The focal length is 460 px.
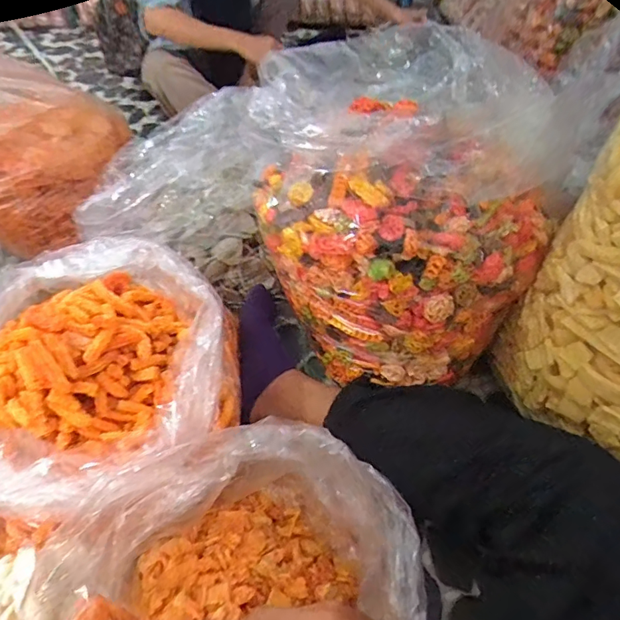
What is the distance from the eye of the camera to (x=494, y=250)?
55.4 centimetres

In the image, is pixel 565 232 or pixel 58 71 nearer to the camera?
pixel 565 232

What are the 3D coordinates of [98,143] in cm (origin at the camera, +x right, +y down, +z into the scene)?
(-40.4, -31.7, 88.0)

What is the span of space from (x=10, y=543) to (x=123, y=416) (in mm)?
219

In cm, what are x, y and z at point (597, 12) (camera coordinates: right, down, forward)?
(52.2, -54.1, 83.8)

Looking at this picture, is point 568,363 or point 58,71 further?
point 58,71

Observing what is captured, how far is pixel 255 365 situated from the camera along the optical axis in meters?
0.864

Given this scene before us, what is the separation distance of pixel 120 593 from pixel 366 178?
0.528m

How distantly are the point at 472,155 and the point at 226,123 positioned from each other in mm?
408

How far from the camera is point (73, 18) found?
1.752 meters

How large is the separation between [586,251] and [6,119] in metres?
0.884

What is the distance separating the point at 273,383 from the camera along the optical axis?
0.729 meters

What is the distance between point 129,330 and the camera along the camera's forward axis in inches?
22.63

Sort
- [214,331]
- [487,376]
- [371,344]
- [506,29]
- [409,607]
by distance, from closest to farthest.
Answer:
1. [409,607]
2. [214,331]
3. [371,344]
4. [487,376]
5. [506,29]

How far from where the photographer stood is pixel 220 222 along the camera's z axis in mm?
809

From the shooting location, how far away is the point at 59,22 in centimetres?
176.9

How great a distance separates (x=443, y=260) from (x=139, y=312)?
1.289 feet

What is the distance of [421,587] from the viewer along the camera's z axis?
0.446 metres

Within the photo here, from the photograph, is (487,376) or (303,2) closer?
(487,376)

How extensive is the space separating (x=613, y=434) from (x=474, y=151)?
344 millimetres

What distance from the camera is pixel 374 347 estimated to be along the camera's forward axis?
657 millimetres

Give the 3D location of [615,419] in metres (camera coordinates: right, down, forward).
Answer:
(0.329, 0.118, 0.497)

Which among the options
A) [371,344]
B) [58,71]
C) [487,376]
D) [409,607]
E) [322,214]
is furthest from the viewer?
[58,71]
